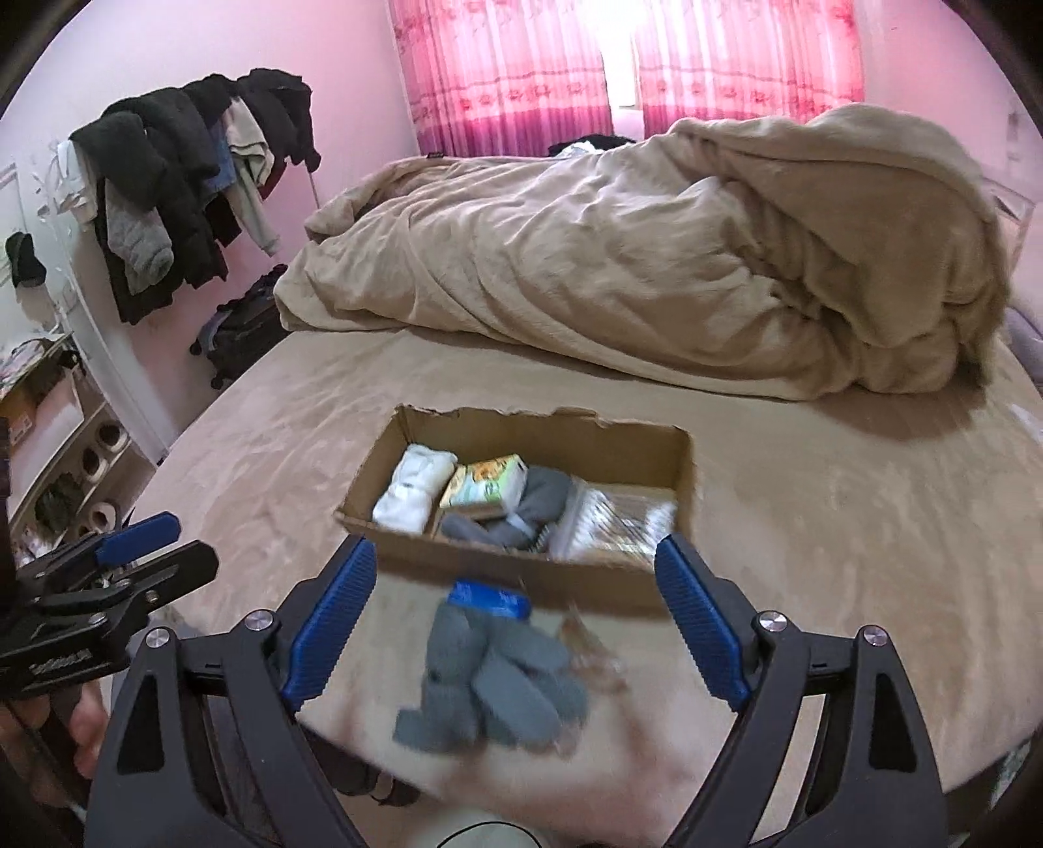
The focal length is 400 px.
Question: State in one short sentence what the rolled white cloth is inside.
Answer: The rolled white cloth is in the open cardboard box.

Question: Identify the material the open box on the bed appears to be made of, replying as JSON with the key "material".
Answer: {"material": "cardboard"}

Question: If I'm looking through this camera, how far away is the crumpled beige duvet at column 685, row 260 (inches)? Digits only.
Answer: 14.2

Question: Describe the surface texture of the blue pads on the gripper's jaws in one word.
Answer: Ridged

